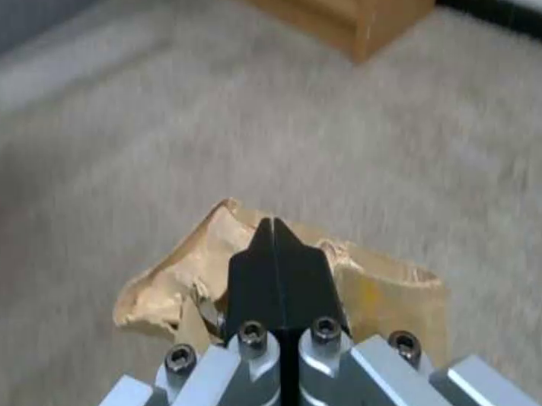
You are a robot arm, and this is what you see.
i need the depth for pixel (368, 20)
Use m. Approximately 0.669 m
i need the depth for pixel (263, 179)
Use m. Approximately 0.501 m
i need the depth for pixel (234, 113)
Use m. Approximately 0.587 m
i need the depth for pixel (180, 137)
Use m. Approximately 0.546 m
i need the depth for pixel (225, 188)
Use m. Approximately 0.487 m
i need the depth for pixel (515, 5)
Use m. Approximately 0.778 m
